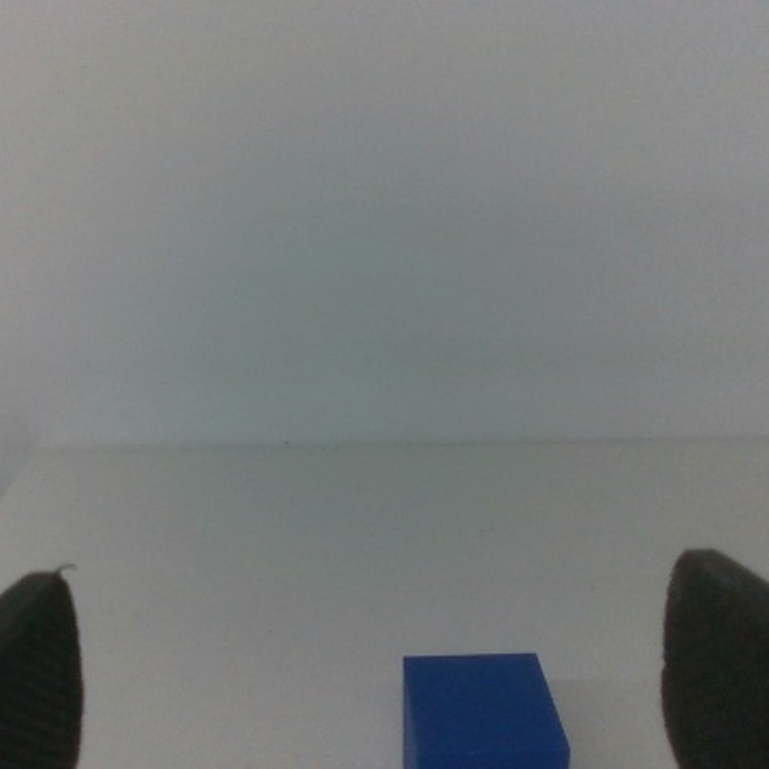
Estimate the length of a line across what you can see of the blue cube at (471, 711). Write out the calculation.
Real span ≈ 5.2 cm
Opposite edges: (404, 711), (554, 711)
Span in the image = 554 - 404 = 150 px
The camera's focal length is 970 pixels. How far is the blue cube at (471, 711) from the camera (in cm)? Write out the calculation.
Distance = focal length * real span / span in the image = 970 * 5.2 / 150 = 33.6 cm
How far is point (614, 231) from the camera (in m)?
0.601
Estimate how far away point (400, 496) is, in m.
0.590
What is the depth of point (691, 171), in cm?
58.7
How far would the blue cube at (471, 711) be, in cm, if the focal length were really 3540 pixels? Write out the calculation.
Distance = focal length * real span / span in the image = 3540 * 5.2 / 150 = 122.7 cm
